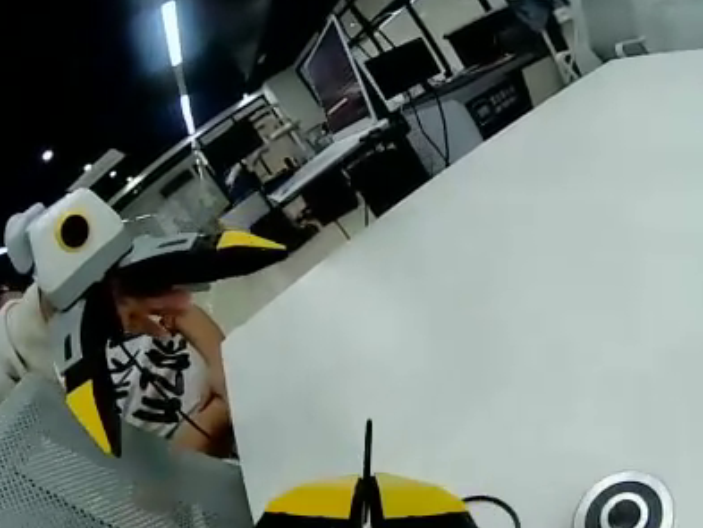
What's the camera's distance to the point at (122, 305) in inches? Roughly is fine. 10
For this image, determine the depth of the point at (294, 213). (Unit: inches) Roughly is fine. 166
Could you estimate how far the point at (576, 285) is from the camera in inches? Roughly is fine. 9
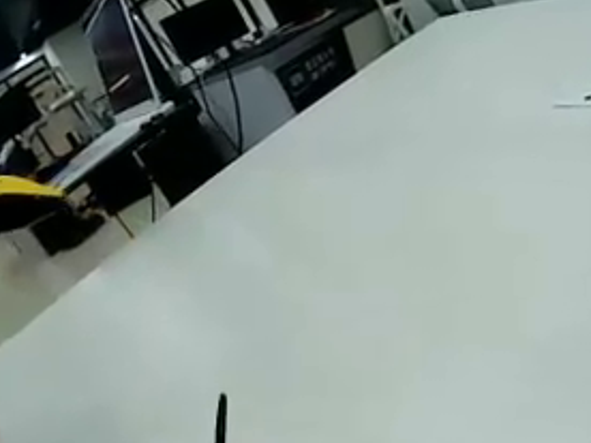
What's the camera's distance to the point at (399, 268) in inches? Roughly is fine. 12
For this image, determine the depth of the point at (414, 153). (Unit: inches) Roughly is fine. 17
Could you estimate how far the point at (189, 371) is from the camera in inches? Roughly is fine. 12
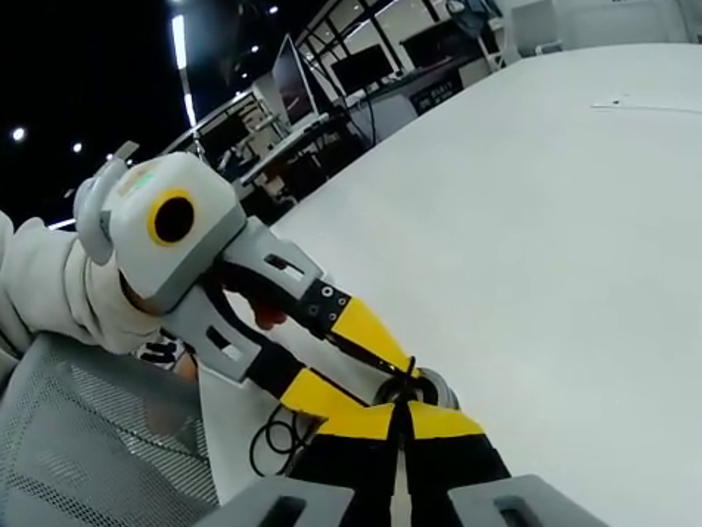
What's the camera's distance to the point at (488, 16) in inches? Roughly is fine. 62
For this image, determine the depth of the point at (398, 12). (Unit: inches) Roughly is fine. 117
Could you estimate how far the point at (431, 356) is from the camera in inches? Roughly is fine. 6
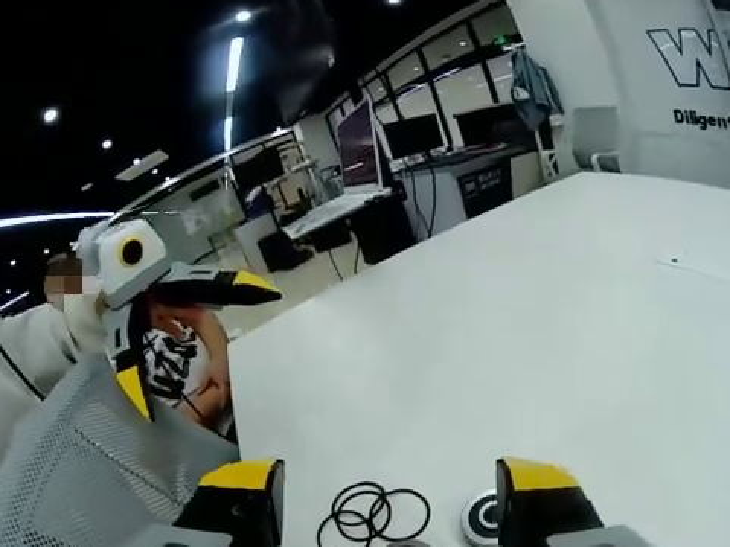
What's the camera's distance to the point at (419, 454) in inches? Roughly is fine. 9
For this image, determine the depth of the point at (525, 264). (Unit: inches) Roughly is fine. 18
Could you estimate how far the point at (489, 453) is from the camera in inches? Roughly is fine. 8
